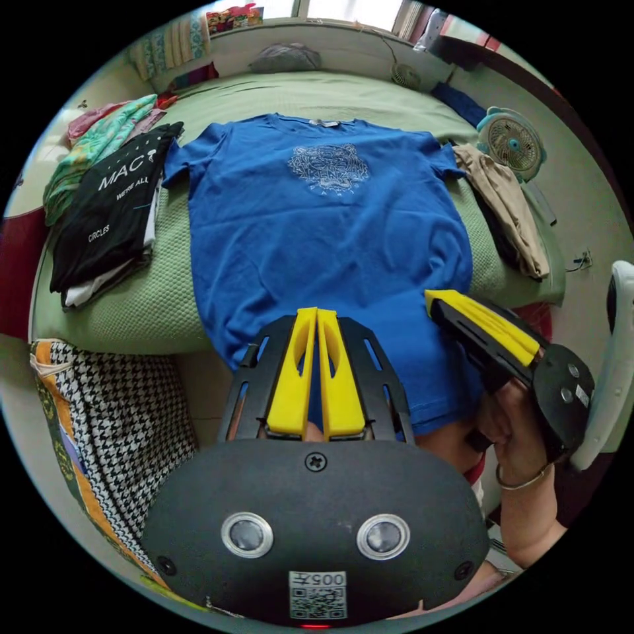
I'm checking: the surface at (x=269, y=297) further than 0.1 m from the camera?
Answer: Yes
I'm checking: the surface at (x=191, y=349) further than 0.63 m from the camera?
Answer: No
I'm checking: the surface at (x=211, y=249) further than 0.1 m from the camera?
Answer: Yes
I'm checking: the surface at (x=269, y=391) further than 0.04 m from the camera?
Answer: Yes
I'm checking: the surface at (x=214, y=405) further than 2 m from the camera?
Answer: No
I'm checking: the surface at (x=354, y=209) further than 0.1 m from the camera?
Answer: Yes
